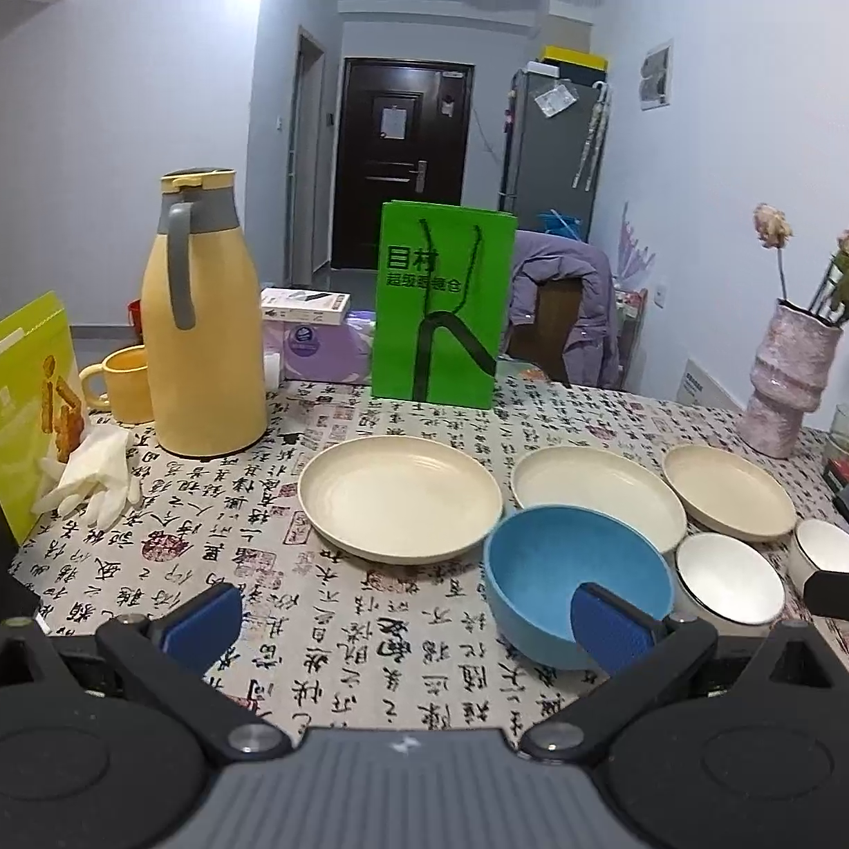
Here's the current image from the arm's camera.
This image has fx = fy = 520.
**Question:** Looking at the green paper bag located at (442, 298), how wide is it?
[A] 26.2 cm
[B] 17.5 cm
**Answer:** B

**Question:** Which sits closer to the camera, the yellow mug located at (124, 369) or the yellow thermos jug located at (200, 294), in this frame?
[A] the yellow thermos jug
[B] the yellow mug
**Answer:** A

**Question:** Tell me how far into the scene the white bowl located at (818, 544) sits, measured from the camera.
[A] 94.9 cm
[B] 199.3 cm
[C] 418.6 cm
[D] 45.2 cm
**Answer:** D

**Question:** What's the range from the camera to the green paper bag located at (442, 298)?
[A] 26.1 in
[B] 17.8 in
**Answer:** A

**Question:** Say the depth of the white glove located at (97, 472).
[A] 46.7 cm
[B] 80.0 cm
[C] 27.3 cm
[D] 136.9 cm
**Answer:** A

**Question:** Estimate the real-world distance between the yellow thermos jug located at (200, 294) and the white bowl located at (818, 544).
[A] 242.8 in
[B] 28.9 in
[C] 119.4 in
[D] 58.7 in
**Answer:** B

